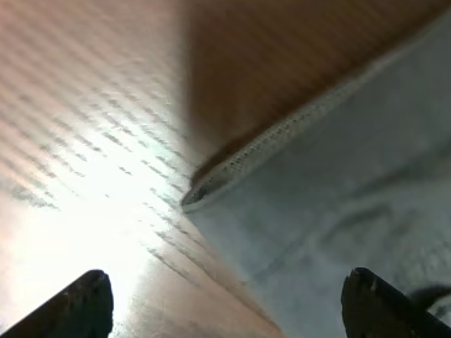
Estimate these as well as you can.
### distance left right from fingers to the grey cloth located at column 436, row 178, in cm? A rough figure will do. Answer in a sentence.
Relative to the jaws, the side-to-side position of the grey cloth located at column 436, row 178 is 9 centimeters right.

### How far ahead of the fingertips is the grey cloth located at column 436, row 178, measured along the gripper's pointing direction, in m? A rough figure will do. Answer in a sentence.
The remaining forward travel before the fingers are even with the grey cloth located at column 436, row 178 is 0.07 meters.

